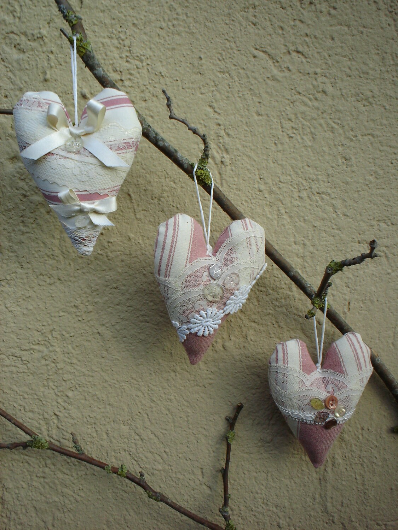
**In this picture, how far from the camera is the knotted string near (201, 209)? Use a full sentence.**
The knotted string near (201, 209) has a depth from the camera of 49.2 centimetres.

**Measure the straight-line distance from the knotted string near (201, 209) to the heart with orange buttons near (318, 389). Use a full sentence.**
The estimated distance from the heart with orange buttons near (318, 389) to the knotted string near (201, 209) is 18.3 centimetres.

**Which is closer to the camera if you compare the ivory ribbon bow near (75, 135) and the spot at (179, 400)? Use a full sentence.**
Between the spot at (179, 400) and the ivory ribbon bow near (75, 135), the nearer to the camera turns out to be the ivory ribbon bow near (75, 135).

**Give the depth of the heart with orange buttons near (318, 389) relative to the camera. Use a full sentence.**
In camera coordinates, the heart with orange buttons near (318, 389) has a depth of 50.2 centimetres.

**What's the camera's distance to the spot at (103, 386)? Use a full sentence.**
The spot at (103, 386) sits 53.5 centimetres from the camera.

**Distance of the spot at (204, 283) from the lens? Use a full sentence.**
The depth of the spot at (204, 283) is 46.0 centimetres.

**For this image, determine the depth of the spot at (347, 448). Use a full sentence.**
The spot at (347, 448) is at a depth of 58.4 centimetres.

